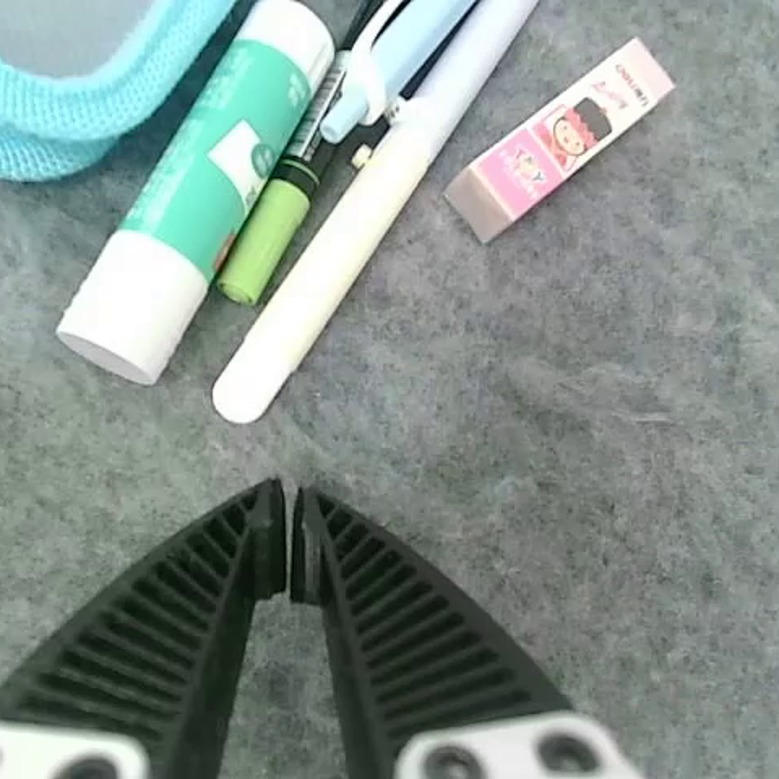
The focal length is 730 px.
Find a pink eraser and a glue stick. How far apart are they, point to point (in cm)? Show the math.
Pink eraser: pixel (560, 137), depth: about 16.5 cm
Glue stick: pixel (205, 195), depth: about 13.7 cm
Gap in the image plane: about 7.7 cm
Depth gap = 16.5 - 13.7 = 2.8 cm
Distance = sqrt(gap in the image plane^2 + depth gap^2) = sqrt(7.7^2 + 2.8^2) = 8.2 cm
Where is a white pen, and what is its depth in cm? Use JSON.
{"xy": [365, 213], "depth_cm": 15.4}
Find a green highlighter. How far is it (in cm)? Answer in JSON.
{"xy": [276, 228], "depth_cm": 15.1}
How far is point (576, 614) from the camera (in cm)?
16.3
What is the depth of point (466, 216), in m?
0.173
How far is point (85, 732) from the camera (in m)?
0.073
